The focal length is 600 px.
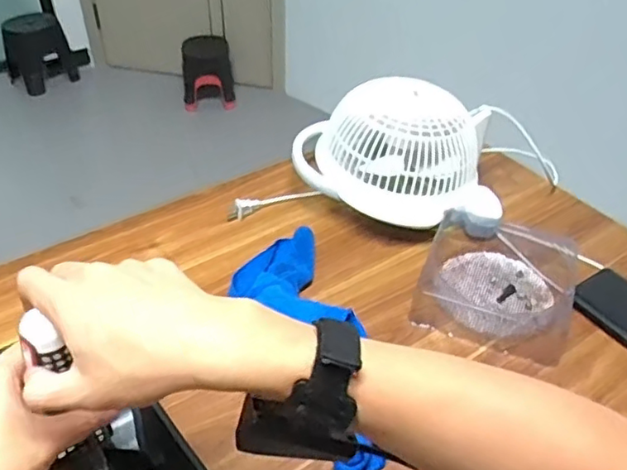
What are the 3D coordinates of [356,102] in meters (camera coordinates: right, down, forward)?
(0.058, -0.181, 0.821)

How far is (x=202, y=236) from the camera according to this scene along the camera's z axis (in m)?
0.79

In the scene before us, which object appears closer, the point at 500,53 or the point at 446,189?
the point at 446,189

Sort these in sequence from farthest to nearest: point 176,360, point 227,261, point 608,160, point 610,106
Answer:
point 608,160 > point 610,106 > point 227,261 > point 176,360

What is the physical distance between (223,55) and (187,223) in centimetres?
214.5

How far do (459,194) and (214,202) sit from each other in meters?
0.34

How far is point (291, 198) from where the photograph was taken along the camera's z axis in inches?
34.18

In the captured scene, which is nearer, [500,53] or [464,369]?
[464,369]

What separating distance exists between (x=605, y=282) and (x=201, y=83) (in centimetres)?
229.0

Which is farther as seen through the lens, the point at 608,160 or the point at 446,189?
the point at 608,160

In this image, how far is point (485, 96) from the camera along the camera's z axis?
1.45 meters

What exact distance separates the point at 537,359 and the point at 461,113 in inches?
13.33

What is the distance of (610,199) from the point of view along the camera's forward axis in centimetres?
114.2

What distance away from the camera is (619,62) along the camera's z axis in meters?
0.91

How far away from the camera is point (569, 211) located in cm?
88.1

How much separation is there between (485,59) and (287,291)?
0.99 metres

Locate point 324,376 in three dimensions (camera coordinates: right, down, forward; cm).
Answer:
(0.6, 7.3, 31.1)

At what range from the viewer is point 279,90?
2848 mm

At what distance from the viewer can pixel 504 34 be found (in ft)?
4.29

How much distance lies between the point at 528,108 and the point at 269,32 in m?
1.76

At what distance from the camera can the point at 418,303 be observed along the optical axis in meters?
0.70

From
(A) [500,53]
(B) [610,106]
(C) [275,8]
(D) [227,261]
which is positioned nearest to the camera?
(D) [227,261]

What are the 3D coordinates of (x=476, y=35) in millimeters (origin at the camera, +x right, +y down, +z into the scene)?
(385, -474, 1426)
